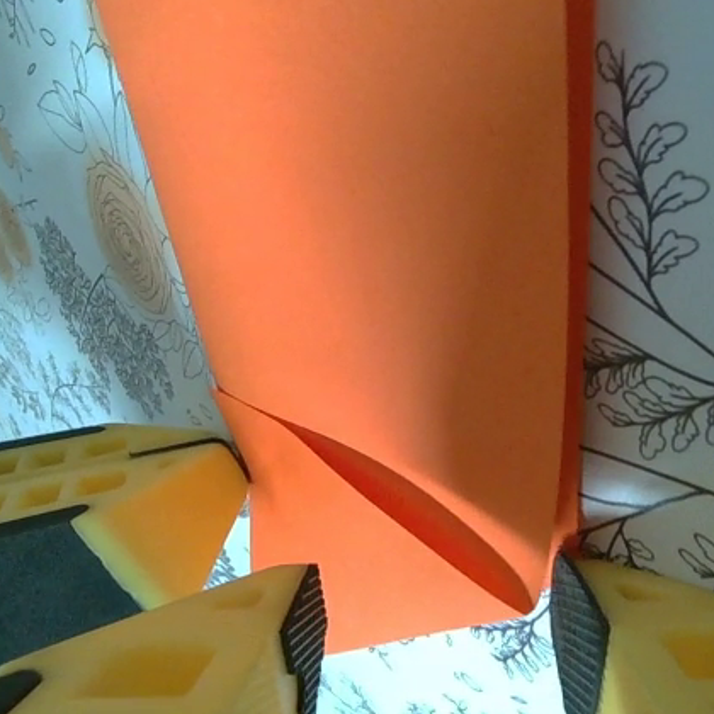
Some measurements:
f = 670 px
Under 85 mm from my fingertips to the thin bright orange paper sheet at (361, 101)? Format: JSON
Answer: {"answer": true}
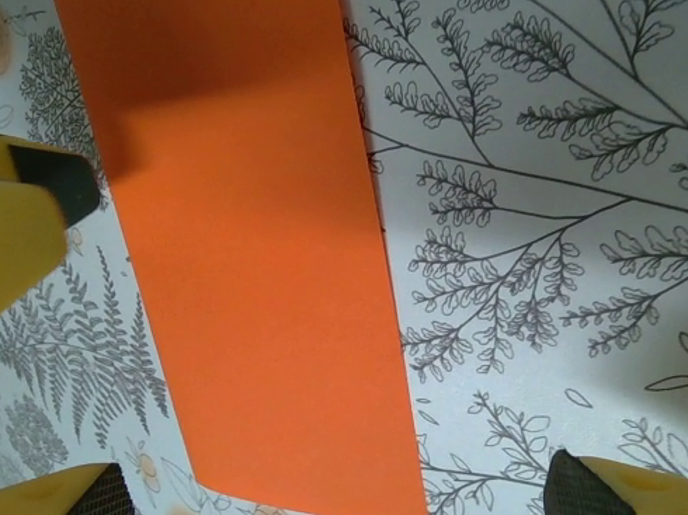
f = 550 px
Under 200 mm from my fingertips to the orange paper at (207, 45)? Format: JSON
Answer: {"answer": true}
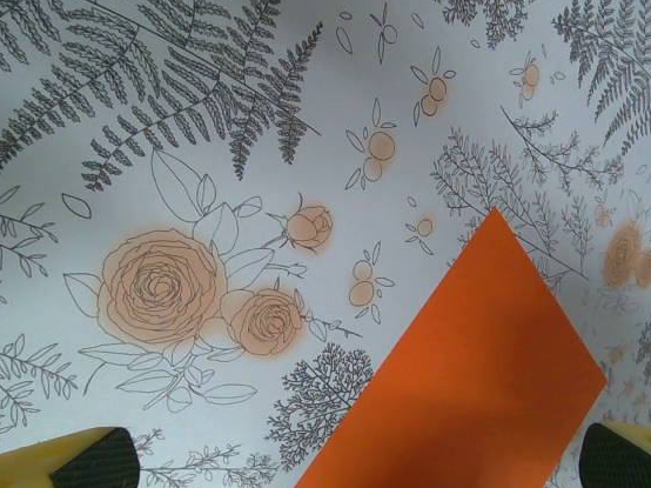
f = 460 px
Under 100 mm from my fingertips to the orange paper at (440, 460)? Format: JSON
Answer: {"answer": false}
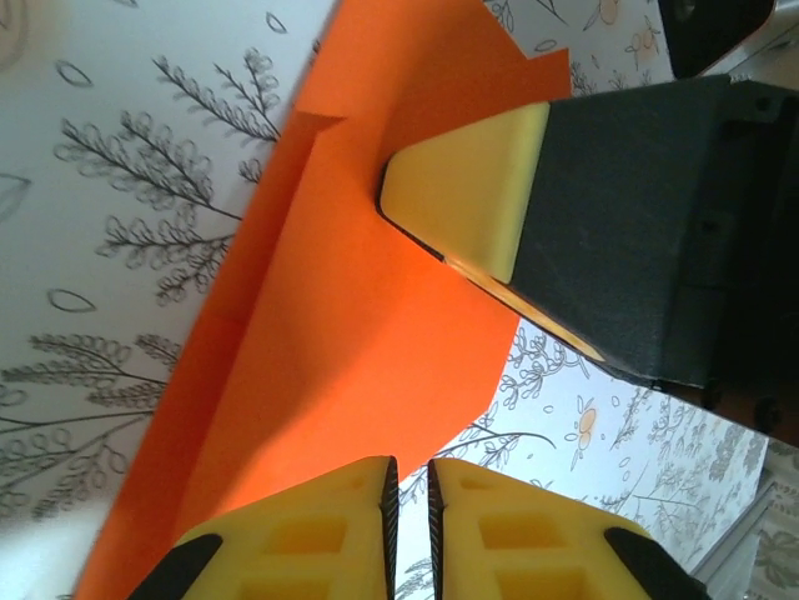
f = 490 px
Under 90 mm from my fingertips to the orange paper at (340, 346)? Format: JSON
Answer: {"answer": true}
